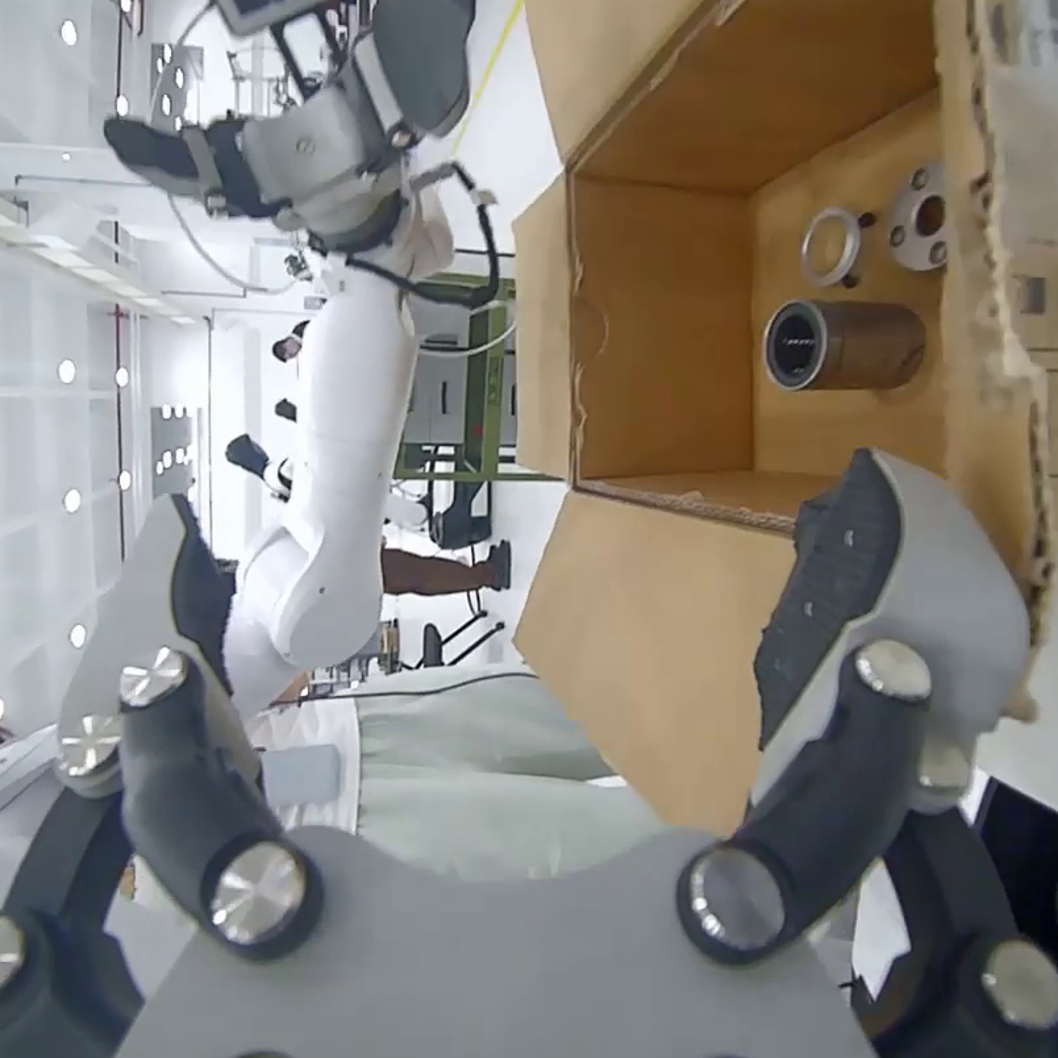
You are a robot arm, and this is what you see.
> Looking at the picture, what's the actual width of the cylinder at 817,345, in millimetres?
It measures about 48 mm.
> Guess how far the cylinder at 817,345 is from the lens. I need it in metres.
I'd say 0.339 m.
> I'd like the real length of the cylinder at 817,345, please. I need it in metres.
close to 0.087 m
